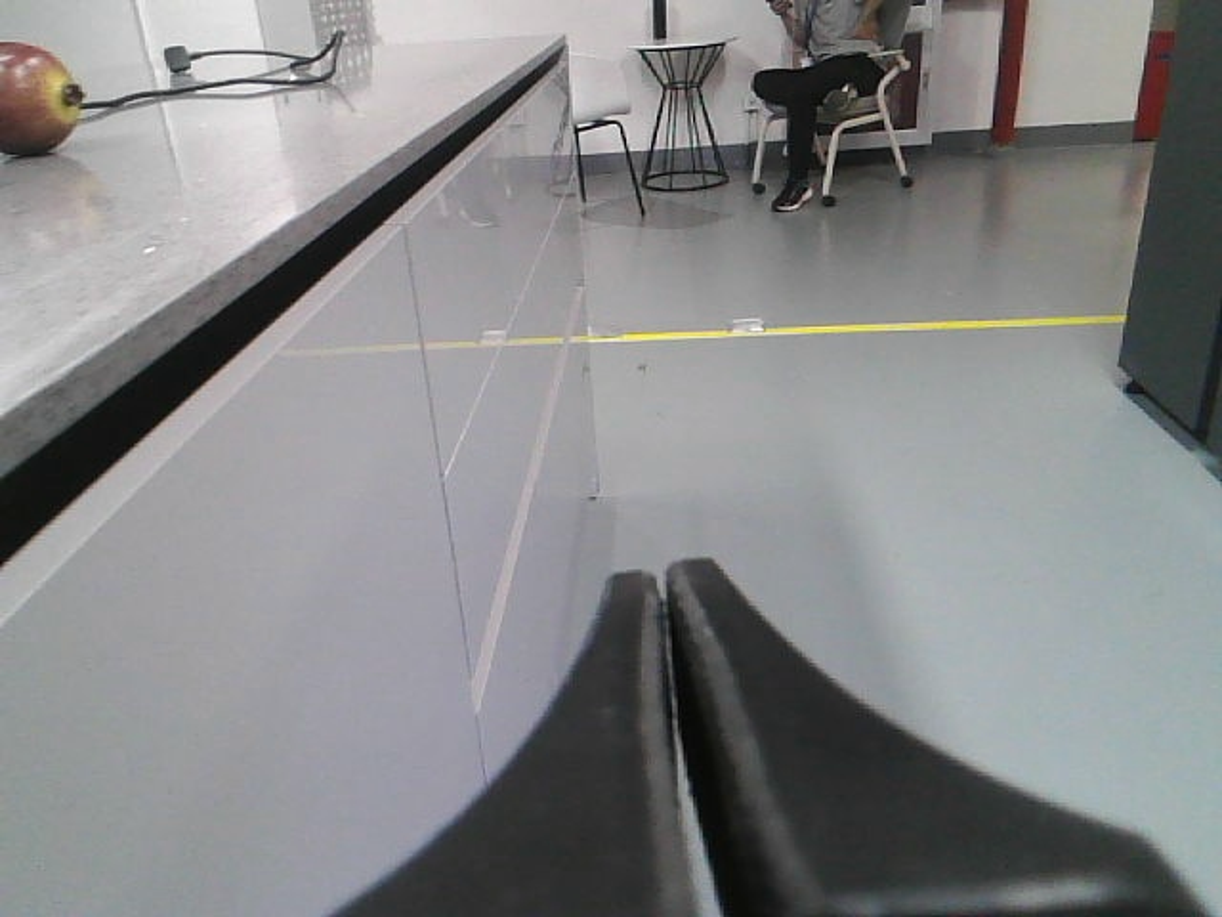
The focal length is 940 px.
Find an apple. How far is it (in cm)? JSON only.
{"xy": [41, 94], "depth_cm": 64.2}
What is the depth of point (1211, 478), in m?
1.82
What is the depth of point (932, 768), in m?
0.07
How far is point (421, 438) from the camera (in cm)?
64.6
